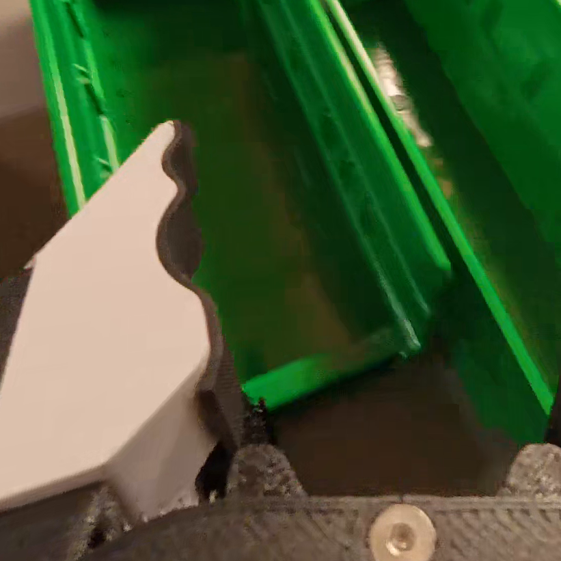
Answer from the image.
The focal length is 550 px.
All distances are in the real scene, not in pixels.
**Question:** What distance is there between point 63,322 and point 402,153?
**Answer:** 14.1cm

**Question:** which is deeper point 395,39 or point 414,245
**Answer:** Point 395,39

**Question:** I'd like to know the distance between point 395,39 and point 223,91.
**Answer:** 11.3cm

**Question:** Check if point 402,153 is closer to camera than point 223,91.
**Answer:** Yes

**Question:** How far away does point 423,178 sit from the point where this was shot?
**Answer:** 18.6cm

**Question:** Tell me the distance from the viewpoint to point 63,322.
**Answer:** 8.7cm

